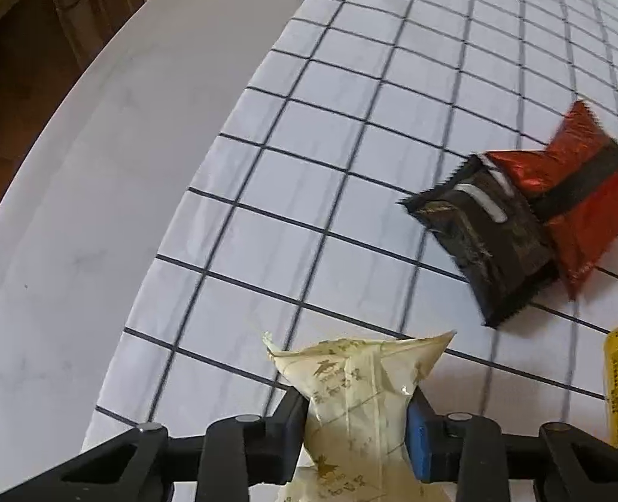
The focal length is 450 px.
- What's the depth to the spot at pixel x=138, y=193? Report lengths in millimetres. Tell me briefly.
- Close to 221 mm.
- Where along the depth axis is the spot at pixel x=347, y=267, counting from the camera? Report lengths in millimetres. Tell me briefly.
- The camera is 211 mm from the spot at pixel x=347, y=267.
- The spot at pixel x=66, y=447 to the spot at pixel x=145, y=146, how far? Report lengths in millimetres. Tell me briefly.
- Just about 160 mm.
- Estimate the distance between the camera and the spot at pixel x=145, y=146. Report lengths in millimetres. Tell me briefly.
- The depth is 233 mm.
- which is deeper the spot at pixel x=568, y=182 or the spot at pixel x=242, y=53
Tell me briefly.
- Probably the spot at pixel x=242, y=53.
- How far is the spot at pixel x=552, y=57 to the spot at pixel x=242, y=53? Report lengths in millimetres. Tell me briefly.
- About 243 mm.
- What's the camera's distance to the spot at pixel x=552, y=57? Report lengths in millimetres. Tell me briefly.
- Around 302 mm.
